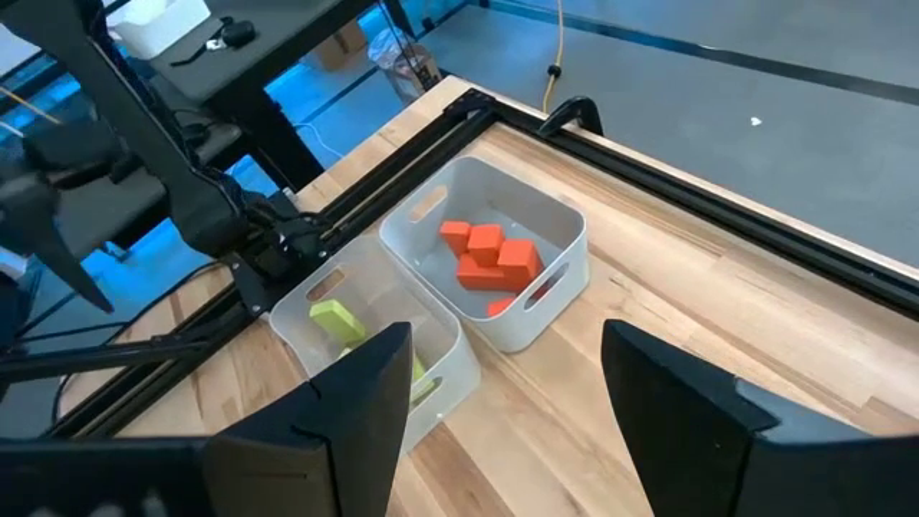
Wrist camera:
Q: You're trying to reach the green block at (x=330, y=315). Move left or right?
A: left
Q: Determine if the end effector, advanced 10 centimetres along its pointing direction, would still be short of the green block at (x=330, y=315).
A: yep
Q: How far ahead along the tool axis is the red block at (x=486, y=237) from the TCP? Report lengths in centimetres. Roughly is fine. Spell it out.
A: thirty-five centimetres
